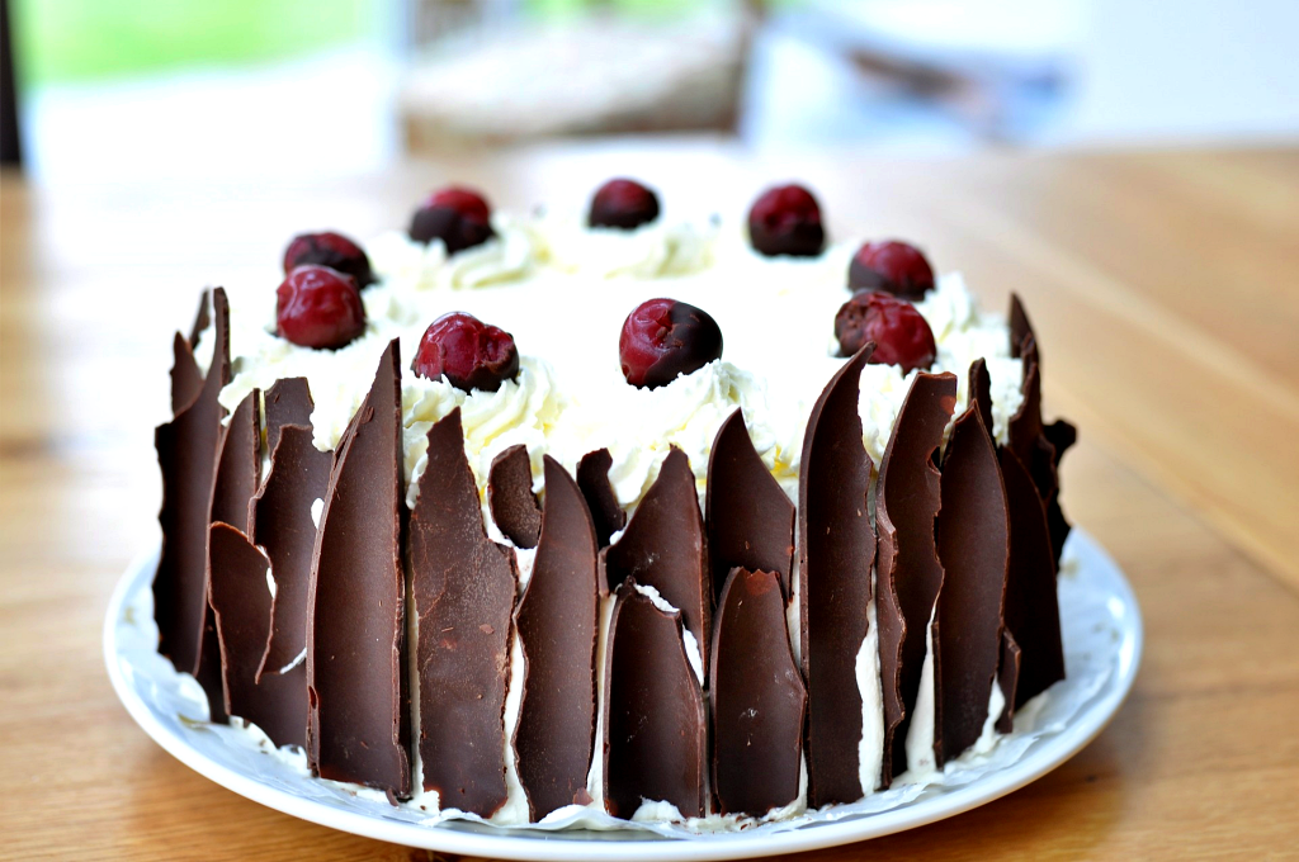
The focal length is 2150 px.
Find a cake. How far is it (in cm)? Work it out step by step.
Pixel: (614, 510)
Edges: (166, 497), (1063, 524)
Size in pixels = √((1063 - 166)² + (524 - 497)²) = 897 px
True size ≈ 22.1 cm
Depth = focal length × true size / size in pixels = 2150 × 22.1 / 897 = 53.0 cm
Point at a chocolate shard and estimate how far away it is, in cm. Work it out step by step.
Pixel: (832, 581)
Edges: (825, 803), (845, 363)
Size in pixels = √((845 - 825)² + (803 - 363)²) = 440 px
True size ≈ 10.6 cm
Depth = focal length × true size / size in pixels = 2150 × 10.6 / 440 = 51.8 cm
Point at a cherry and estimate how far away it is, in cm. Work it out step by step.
Pixel: (467, 354)
Edges: (420, 345), (518, 363)
Size in pixels = √((518 - 420)² + (363 - 345)²) = 100 px
True size ≈ 2.5 cm
Depth = focal length × true size / size in pixels = 2150 × 2.5 / 100 = 53.8 cm
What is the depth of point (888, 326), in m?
0.56
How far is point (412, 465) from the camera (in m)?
0.52
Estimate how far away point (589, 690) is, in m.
0.51
